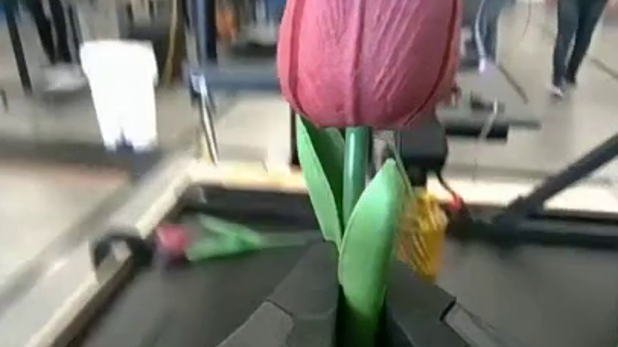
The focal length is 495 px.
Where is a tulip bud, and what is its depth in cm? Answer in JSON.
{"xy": [375, 5], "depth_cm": 8.5}
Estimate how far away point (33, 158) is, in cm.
316.7
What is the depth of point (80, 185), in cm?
279.9
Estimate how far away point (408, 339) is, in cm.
6.5
